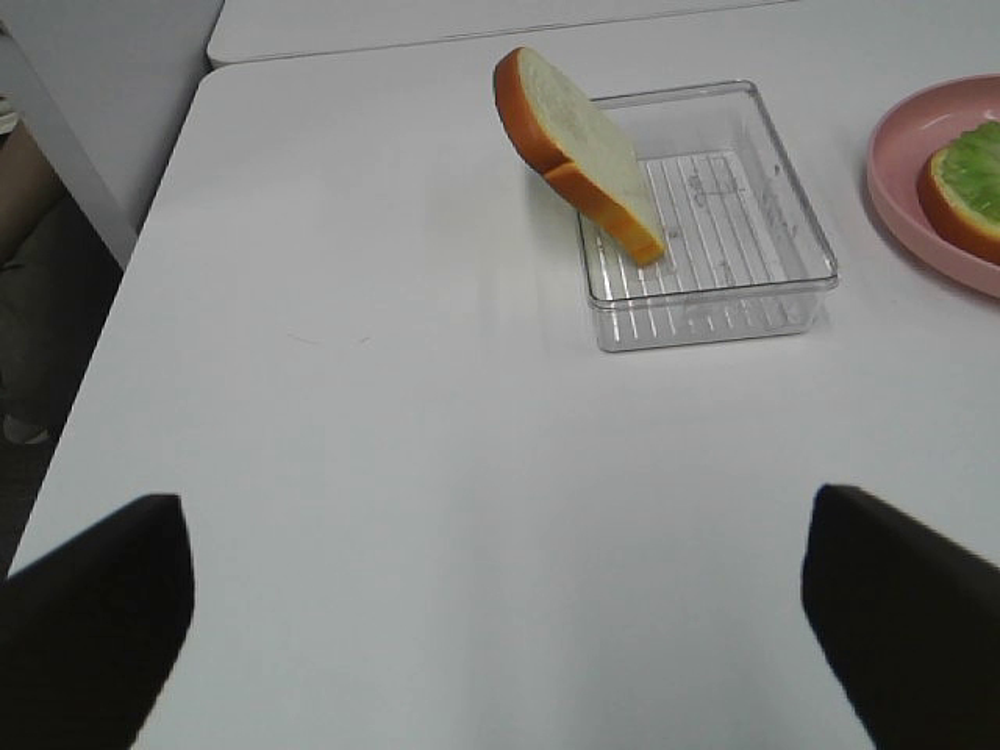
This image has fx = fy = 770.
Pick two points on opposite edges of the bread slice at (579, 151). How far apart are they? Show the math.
Actual span ≈ 14.4 cm
Opposite edges: (494, 70), (663, 230)
Span in the image = √((663 - 494)² + (230 - 70)²) = 233 px
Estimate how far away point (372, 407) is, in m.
0.44
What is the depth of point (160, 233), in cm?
55.5
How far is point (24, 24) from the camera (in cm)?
47.0
